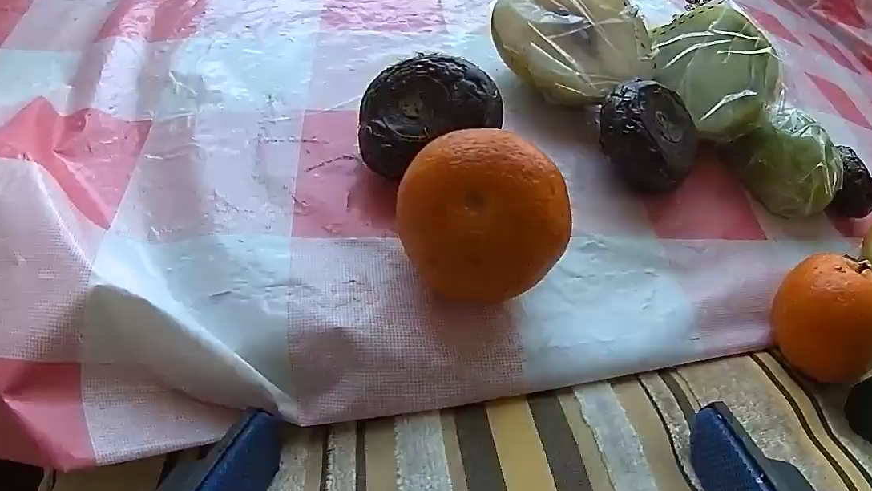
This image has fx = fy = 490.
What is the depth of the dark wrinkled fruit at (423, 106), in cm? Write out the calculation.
Real span ≈ 4.2 cm
Edge pixels: (358, 140), (488, 74)
Span in pixels = √((488 − 358)² + (140 − 74)²) = 146 px
Distance = focal length × real span / span in pixels = 490 × 4.2 / 146 = 14.1 cm
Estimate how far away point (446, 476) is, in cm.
10.0
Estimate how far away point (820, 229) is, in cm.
18.5
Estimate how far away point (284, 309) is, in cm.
11.1
